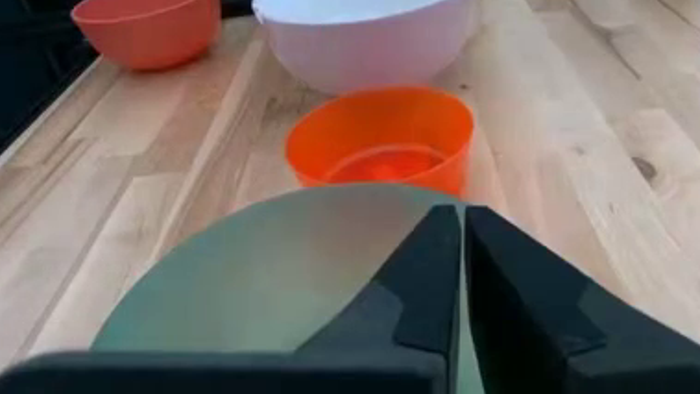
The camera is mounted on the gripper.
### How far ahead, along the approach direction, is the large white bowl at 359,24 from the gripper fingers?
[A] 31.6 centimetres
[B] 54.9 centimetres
[A] 31.6 centimetres

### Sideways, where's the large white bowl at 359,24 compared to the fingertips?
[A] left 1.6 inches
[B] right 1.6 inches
[A] left 1.6 inches

